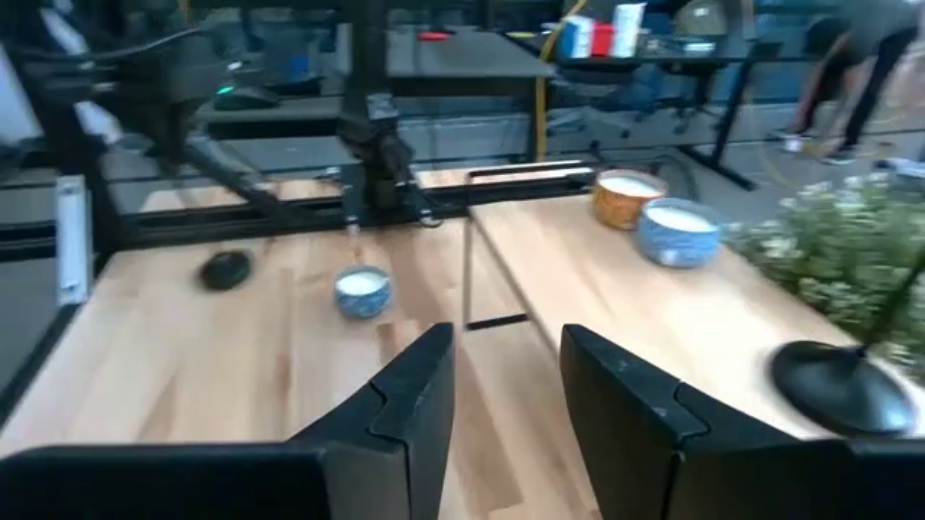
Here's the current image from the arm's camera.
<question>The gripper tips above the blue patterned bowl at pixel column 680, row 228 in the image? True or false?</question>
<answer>false</answer>
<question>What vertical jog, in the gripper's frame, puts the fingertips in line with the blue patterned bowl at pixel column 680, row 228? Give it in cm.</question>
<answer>down 4.5 cm</answer>
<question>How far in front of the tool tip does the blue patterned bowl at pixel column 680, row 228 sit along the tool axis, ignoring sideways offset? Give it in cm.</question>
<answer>around 24.1 cm</answer>
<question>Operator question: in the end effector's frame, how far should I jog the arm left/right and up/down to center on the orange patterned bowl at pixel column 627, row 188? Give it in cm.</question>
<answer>right 12.5 cm, down 2.8 cm</answer>
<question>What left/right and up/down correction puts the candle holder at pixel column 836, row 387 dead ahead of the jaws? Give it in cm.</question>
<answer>right 18.5 cm, down 9.6 cm</answer>
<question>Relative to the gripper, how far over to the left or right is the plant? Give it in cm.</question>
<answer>right 24.6 cm</answer>
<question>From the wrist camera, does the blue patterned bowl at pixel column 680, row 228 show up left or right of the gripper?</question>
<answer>right</answer>
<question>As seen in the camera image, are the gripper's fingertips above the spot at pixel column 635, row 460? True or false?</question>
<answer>true</answer>
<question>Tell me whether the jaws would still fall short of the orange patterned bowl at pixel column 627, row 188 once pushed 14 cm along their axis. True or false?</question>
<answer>true</answer>
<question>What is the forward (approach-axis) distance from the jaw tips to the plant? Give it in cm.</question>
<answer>around 21.2 cm</answer>
